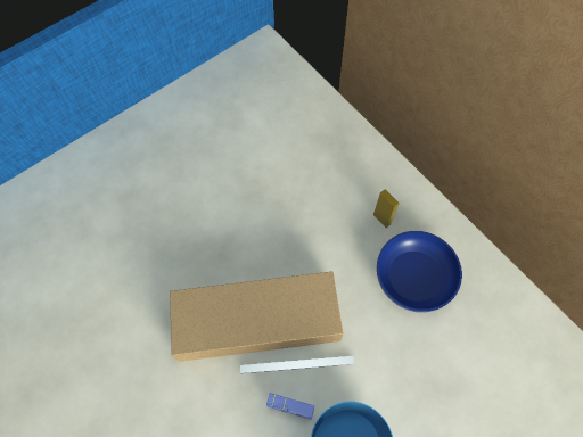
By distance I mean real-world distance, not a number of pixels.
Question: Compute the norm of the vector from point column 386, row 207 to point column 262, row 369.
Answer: 0.250 m

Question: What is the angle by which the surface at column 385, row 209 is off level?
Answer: 90°

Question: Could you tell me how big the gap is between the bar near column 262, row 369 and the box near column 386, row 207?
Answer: 0.176 m

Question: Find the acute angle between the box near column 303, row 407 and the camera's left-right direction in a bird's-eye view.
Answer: 15°

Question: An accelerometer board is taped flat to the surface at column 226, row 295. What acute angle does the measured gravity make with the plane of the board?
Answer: 90°

